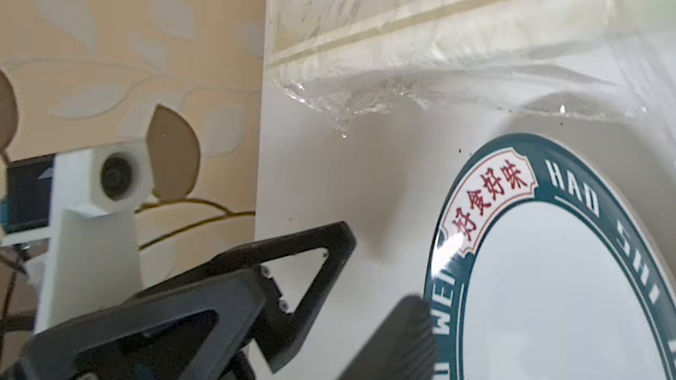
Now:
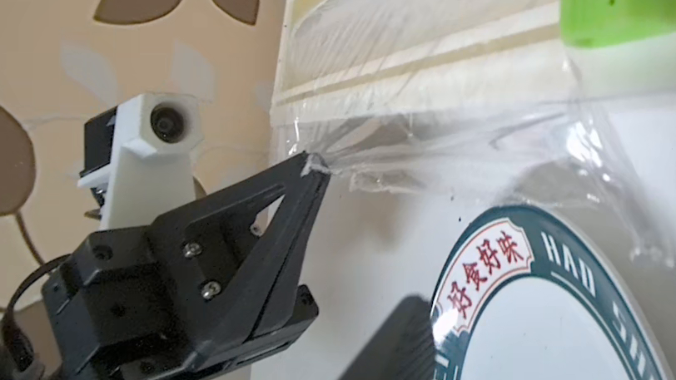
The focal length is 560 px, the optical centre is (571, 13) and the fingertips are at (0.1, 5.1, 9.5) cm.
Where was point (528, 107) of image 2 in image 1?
[559, 46]
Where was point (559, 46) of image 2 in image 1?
out of view
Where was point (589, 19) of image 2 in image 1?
out of view
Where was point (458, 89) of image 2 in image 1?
[477, 26]
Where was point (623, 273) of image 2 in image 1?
[628, 194]
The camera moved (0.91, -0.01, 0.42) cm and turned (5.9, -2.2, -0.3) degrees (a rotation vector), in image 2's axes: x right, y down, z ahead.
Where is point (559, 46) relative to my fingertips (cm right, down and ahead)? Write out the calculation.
Match in image 1: out of view, so can't triangulate
Depth ≈ 10.5 cm
Right of the camera = (x - centre x) × depth / focal length = (559 - 571) × 10.5 / 560 = -0.2 cm
Down from the camera = (y - centre y) × depth / focal length = (46 - 13) × 10.5 / 560 = 0.6 cm
From the fingertips = (right, down, depth) - fingertips = (-0.2, 0.6, 10.5) - (0.1, 5.1, 9.5) = (-0.3, -4.5, 1.0) cm
Between the fingers? no
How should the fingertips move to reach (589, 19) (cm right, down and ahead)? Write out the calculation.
Match in image 1: out of view, so can't triangulate
Depth ≈ 8.4 cm
Right of the camera = (x - centre x) × depth / focal length = (589 - 571) × 8.4 / 560 = 0.3 cm
Down from the camera = (y - centre y) × depth / focal length = (19 - 13) × 8.4 / 560 = 0.1 cm
From the fingertips = (right, down, depth) - fingertips = (0.3, 0.1, 8.4) - (0.1, 5.1, 9.5) = (0.2, -5.0, -1.1) cm
Between the fingers? no
